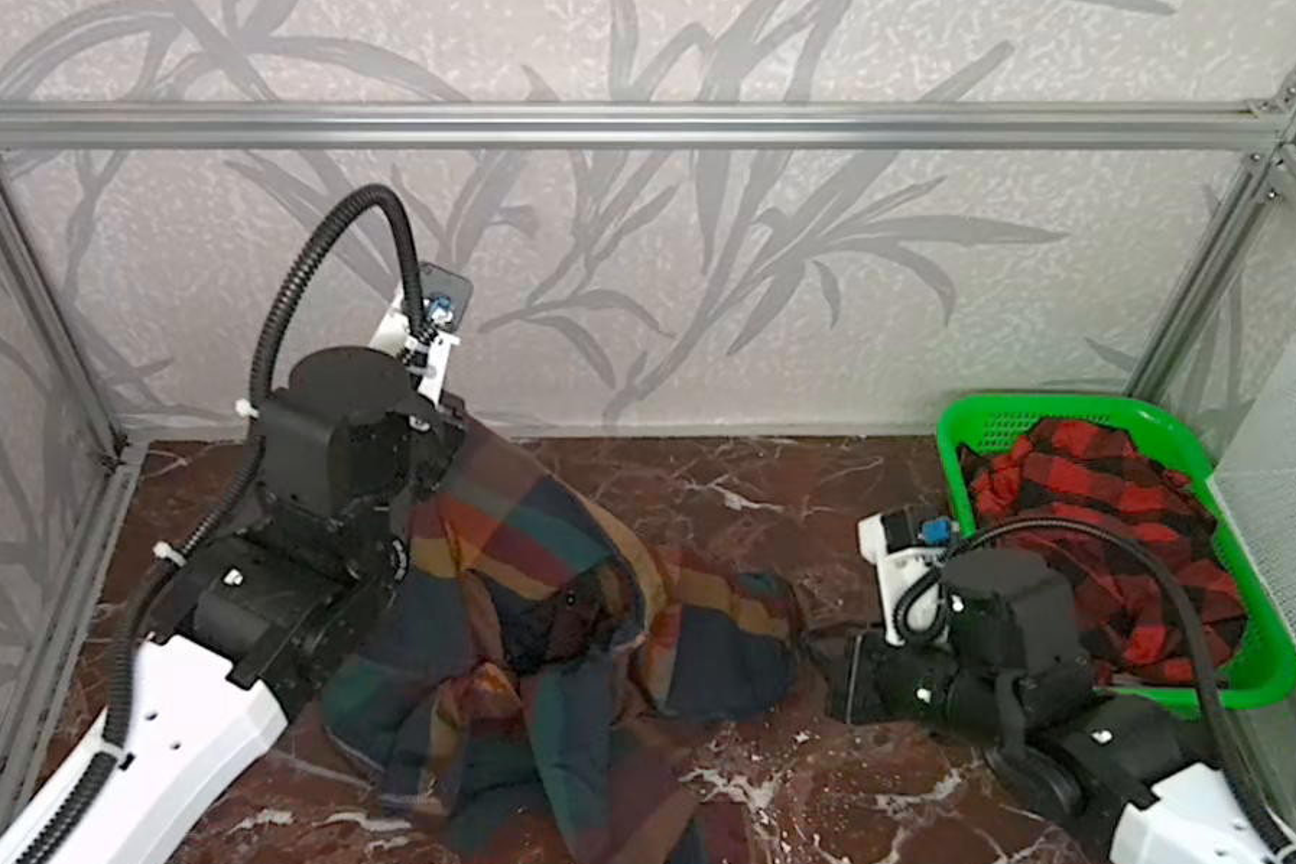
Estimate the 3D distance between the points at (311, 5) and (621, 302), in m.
0.422
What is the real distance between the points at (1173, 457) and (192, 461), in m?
1.084
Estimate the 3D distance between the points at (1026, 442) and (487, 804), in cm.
70.1
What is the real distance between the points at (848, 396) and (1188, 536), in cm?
38.8
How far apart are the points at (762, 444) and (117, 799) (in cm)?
92.6
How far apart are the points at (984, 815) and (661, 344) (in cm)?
59.5
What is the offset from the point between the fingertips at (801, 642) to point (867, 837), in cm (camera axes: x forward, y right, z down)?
13.4, 8.8, 18.7
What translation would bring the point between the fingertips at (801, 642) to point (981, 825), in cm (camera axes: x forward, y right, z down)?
13.5, 18.9, 17.7
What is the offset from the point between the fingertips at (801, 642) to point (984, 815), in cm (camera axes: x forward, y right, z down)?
14.3, 19.5, 17.0
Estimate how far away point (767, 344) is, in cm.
120.6
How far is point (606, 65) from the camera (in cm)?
95.8
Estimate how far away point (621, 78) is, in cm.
96.6
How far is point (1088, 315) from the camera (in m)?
1.180
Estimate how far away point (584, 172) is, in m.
1.034
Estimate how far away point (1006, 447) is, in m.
1.181
